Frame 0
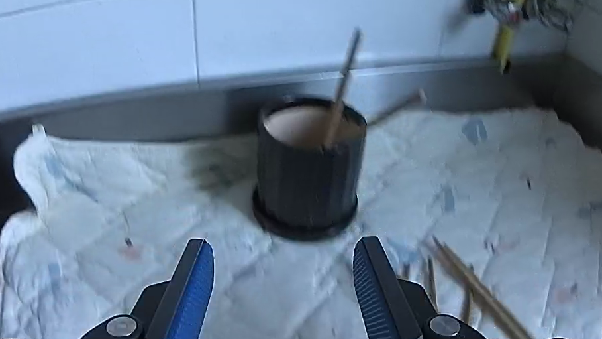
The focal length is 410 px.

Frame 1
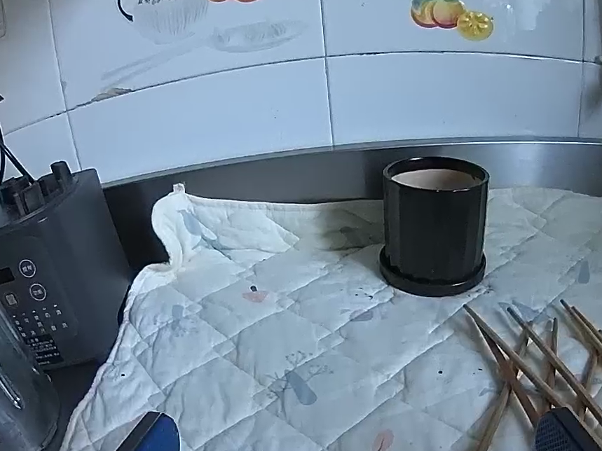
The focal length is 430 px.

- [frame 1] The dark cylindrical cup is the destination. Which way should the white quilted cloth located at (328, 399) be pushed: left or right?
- Right.
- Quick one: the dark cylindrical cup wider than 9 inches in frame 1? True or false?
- False.
